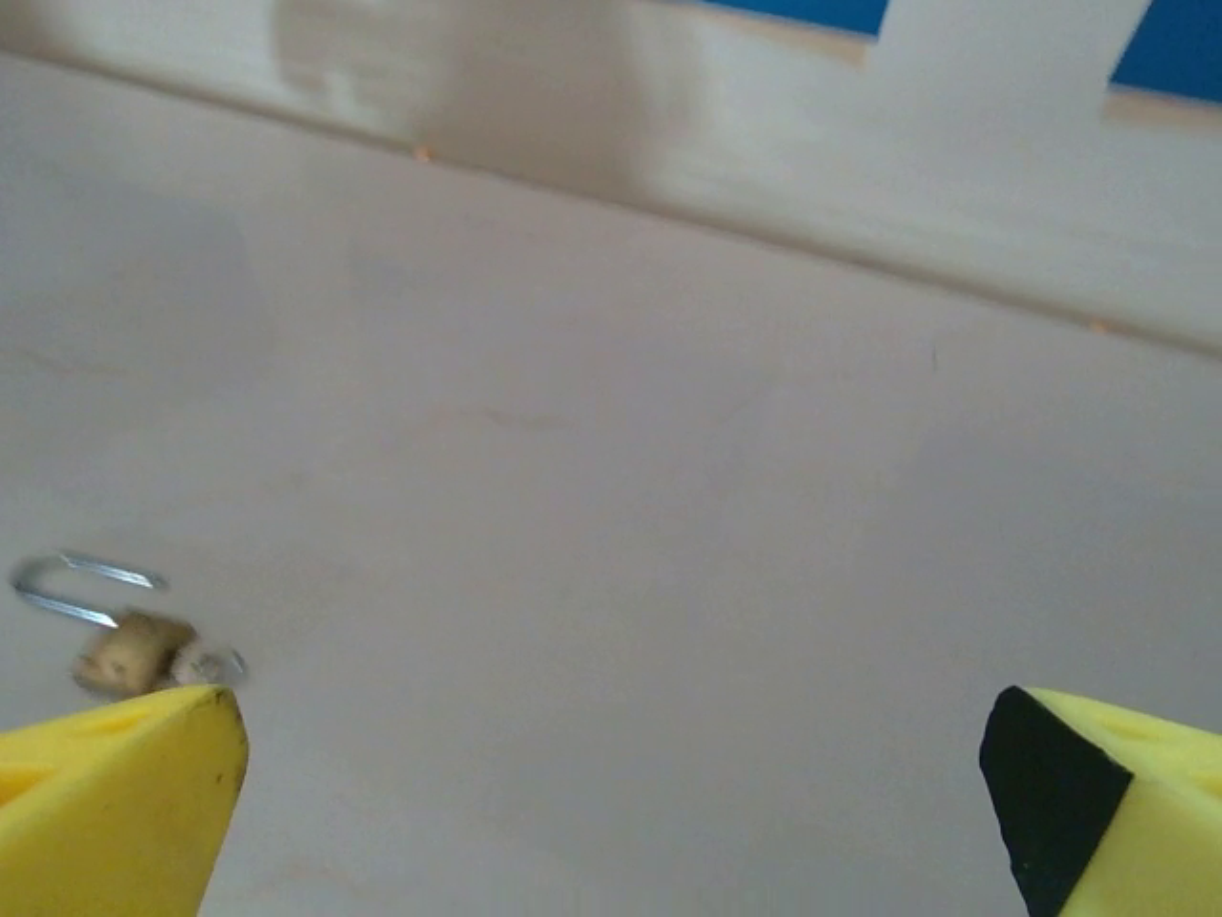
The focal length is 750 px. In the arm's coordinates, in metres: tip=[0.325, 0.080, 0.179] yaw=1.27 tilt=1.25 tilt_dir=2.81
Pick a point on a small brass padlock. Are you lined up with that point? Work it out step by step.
Small brass padlock: pixel (146, 650)
Spot straight below the gripper: below the image
Error right in the image: about -0.151 m
Error up in the image: about 0.092 m
Image right, in the arm's axes = (cos(yaw), sin(yaw)) = (cos(1.27), sin(1.27)) = (0.296, 0.955)
Image up, in the arm's axes = (-sin(yaw), cos(yaw)) = (-0.955, 0.296)
Move = error right * image right + error up * image up = -0.151 * (0.296, 0.955) + 0.092 * (-0.955, 0.296) = (-0.133, -0.117) m
New position = tip + move = (0.325, 0.080) + (-0.133, -0.117) = (0.192, -0.037) m
Distance to move = sqrt((-0.133)^2 + (-0.117)^2) = 0.177 m
Lined up (within 0.02 m)? 0.177 >= 0.02, so no
